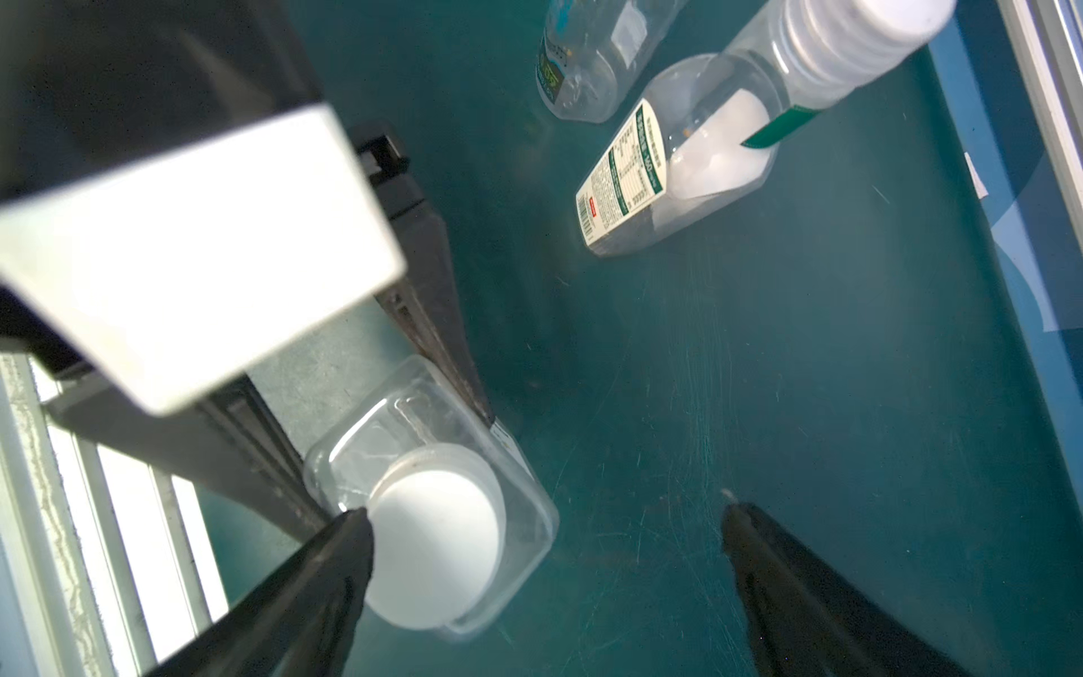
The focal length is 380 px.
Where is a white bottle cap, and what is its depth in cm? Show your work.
Location: (437, 518)
Opposite edges: (374, 535), (503, 538)
Apparent size = √((503 - 374)² + (538 - 535)²) = 129 px
Actual size ≈ 3.3 cm
Depth = focal length · actual size / apparent size = 380 · 3.3 / 129 = 9.7 cm
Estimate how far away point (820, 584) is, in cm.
6.9
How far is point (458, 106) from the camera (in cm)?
28.2
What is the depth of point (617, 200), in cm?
22.4
